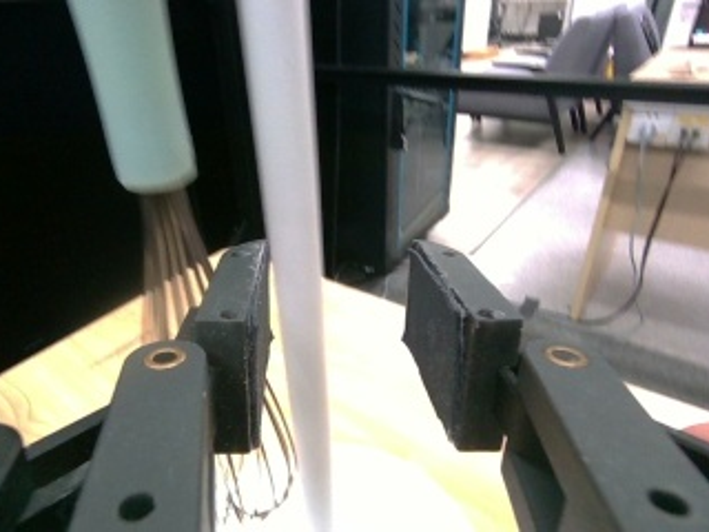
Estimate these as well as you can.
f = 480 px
Which one's nearer, the whisk located at (145, 145) or the pole located at (293, 222)? -> the whisk
The spot at (329, 304) is how far from the camera? -> about 22.9 in
How far back from the lens is the spot at (54, 453)? -> about 2.3 in
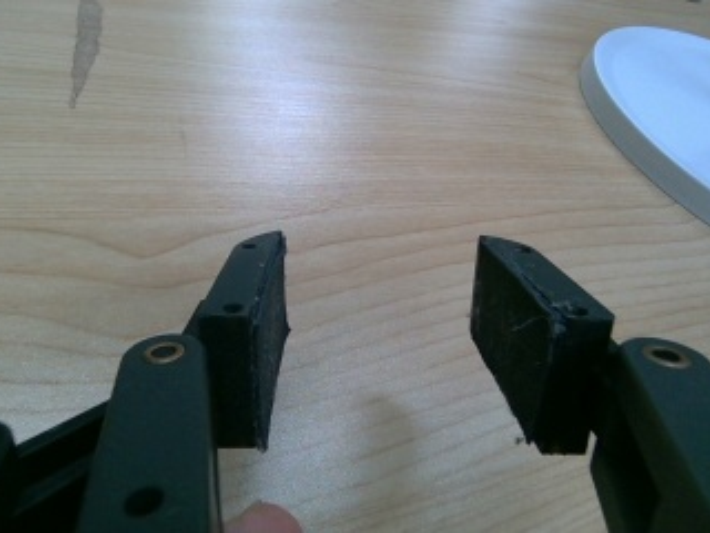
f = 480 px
Which one's nearer, the white rack located at (706, 123) or the spot at (251, 496)? -> the spot at (251, 496)
The spot at (542, 358) is how far from the camera? -> about 3.1 in
How far back from the lens is the spot at (234, 511)? -> about 3.8 in
